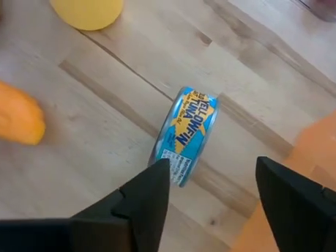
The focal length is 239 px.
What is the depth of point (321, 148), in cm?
27.8
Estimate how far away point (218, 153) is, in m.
0.261
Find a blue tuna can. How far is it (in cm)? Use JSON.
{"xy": [185, 136], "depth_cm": 17.3}
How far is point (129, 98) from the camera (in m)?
0.255
